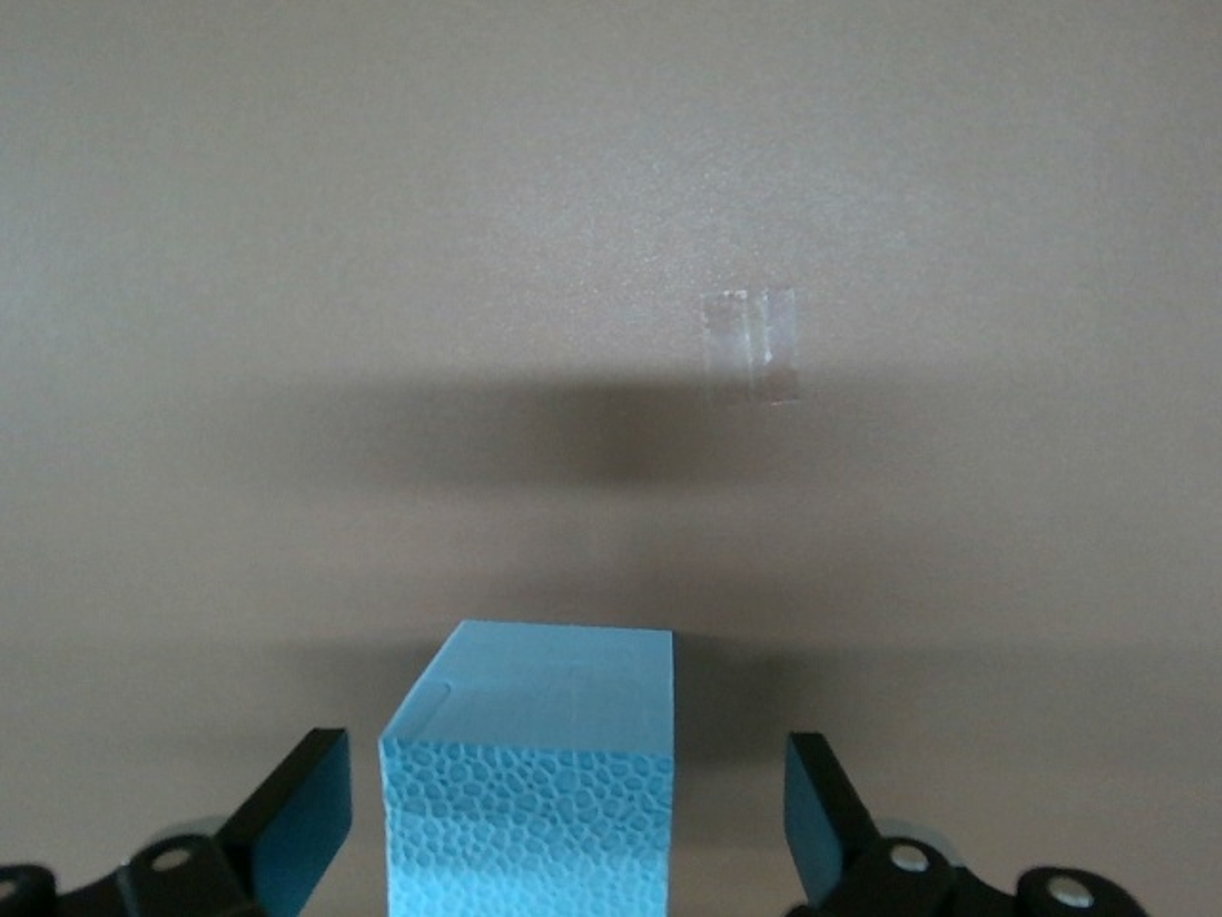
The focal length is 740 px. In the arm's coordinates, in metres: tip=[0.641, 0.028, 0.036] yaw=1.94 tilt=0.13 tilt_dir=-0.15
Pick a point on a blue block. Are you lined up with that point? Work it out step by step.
Blue block: at (531, 767)
Going straight down, the gripper lands at: (570, 746)
Error right in the picture ≈ -0.008 m
Error up in the picture ≈ -0.002 m
Picture right, in the arm's axes = (cos(yaw), sin(yaw)) = (cos(1.94), sin(1.94)) = (-0.361, 0.933)
Picture up, in the arm's axes = (-sin(yaw), cos(yaw)) = (-0.933, -0.361)
Move = error right × picture right + error up × picture up = -0.008 × (-0.361, 0.933) + (-0.002) × (-0.933, -0.361) = (0.005, -0.007) m
New position = tip + move = (0.641, 0.028) + (0.005, -0.007) = (0.646, 0.021) m
Length of the move = √(0.005² + (-0.007)²) = 0.009 m
Lined up (within 0.02 m)? 0.009 < 0.02, so yes
